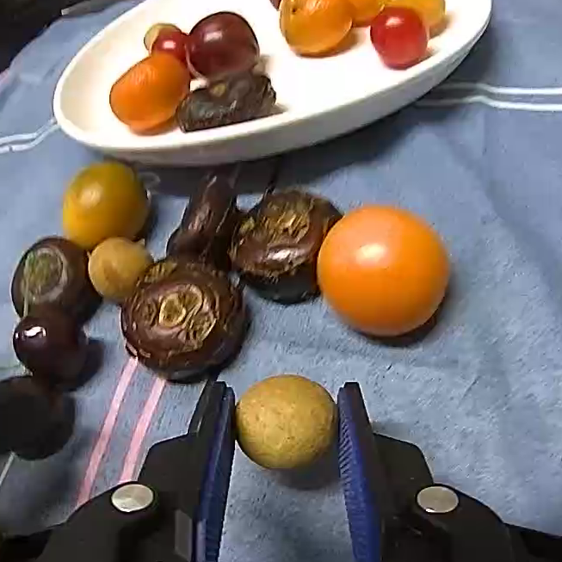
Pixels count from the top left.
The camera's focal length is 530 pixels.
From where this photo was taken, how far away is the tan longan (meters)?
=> 0.112
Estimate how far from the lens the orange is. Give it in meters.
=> 0.143
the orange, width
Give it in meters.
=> 0.039
